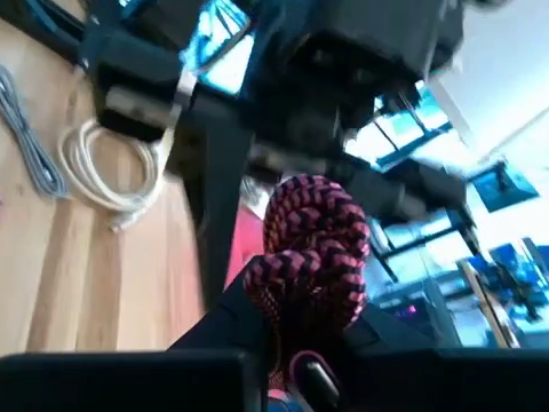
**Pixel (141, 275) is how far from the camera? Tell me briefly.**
Pixel (141, 275) sits 441 mm from the camera.

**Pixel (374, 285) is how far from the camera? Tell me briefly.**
Pixel (374, 285) sits 3489 mm from the camera.

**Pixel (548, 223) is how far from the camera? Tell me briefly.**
Pixel (548, 223) sits 3768 mm from the camera.

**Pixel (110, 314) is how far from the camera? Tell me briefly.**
Pixel (110, 314) sits 386 mm from the camera.

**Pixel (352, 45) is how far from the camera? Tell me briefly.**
Pixel (352, 45) sits 138 mm from the camera.

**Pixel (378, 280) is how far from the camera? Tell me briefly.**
Pixel (378, 280) sits 3589 mm from the camera.

